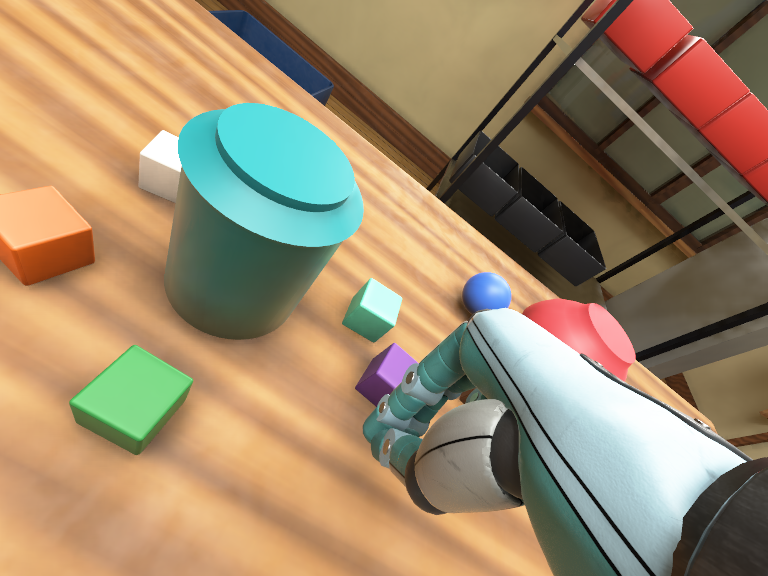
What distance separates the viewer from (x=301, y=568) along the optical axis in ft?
0.659

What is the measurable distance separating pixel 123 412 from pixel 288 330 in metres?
0.128

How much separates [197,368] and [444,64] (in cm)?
218.1

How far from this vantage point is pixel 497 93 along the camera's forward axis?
6.251 ft

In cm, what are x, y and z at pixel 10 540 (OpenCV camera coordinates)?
(-16.9, 11.4, 15.1)

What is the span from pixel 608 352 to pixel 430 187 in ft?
4.668

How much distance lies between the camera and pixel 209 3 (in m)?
1.922

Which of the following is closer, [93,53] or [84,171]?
[84,171]

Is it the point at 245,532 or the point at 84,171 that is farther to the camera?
the point at 84,171

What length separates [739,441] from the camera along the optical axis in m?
1.990

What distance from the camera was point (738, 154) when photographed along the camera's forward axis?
94.8 centimetres

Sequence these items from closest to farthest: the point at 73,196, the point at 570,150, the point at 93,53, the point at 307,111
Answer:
the point at 73,196 < the point at 93,53 < the point at 307,111 < the point at 570,150

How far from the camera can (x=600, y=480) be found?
63 millimetres

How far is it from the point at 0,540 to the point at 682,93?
1.393 meters

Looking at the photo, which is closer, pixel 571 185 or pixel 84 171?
pixel 84 171

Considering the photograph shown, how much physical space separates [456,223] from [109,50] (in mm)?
474

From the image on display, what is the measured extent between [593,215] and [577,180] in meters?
0.272

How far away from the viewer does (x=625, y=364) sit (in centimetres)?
42.8

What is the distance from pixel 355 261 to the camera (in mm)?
372

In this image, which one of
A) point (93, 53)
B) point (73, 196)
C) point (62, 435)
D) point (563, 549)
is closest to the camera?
point (563, 549)

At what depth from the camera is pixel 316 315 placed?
1.000ft

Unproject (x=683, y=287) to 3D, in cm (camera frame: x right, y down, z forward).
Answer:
(125.0, -0.2, 139.2)

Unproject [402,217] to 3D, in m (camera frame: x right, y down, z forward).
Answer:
(0.026, -0.100, 0.473)
